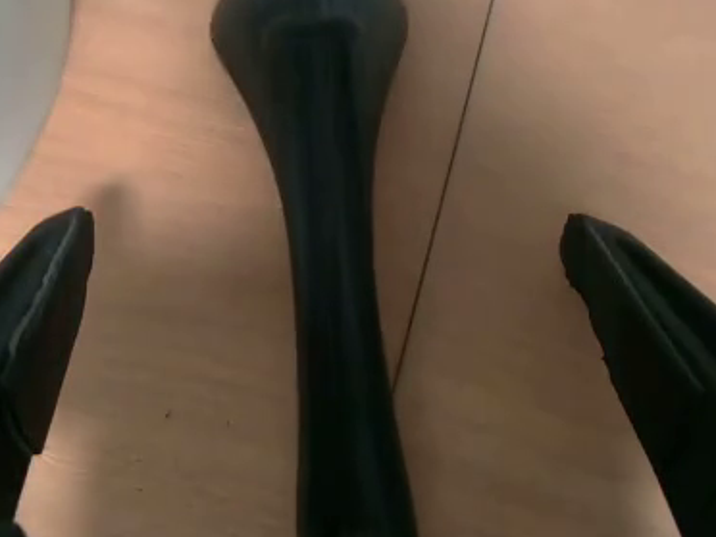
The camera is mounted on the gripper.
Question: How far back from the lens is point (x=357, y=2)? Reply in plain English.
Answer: Looking through the camera, point (x=357, y=2) is about 16.1 cm away.

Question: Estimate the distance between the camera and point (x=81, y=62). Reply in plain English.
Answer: Measured from the camera, point (x=81, y=62) is 17.0 cm away.

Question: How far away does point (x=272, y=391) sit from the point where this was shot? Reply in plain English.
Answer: The photo places point (x=272, y=391) at a depth of 15.3 cm.

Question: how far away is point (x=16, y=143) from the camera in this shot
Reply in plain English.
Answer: The distance from the camera to point (x=16, y=143) is 16.1 cm.

